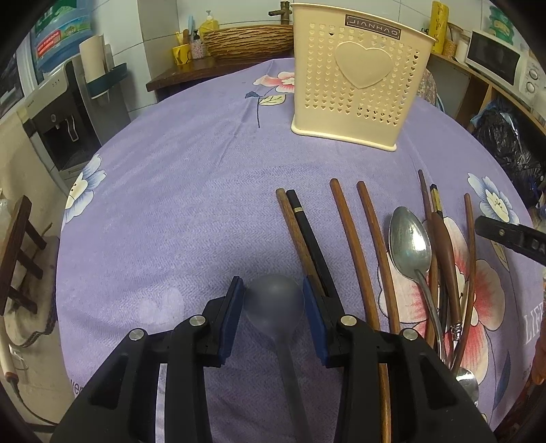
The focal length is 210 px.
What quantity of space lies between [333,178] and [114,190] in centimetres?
22.7

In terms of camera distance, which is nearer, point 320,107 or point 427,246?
point 427,246

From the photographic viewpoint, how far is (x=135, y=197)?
172mm

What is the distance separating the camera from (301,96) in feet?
0.61

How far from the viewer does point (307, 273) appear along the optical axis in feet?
0.43

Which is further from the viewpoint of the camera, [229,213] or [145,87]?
[145,87]

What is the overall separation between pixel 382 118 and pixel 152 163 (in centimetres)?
25.9

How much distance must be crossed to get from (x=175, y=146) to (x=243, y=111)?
107 mm

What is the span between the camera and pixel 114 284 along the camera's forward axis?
122 millimetres

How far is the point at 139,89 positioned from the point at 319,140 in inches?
33.34

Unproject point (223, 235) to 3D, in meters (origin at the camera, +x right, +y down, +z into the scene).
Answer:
(-0.036, 0.005, 0.148)

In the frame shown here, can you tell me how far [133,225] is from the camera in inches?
6.01

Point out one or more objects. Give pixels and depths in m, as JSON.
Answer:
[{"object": "translucent grey plastic spoon", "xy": [275, 302], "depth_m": 0.109}, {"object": "dark wooden spoon", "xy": [444, 245], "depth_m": 0.121}]

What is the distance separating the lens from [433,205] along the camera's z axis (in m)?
0.16

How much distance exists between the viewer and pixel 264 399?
87 millimetres

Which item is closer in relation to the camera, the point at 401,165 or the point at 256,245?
the point at 256,245

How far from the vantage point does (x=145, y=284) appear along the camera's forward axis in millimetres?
124

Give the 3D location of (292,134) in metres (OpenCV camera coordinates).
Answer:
(0.022, -0.107, 0.223)
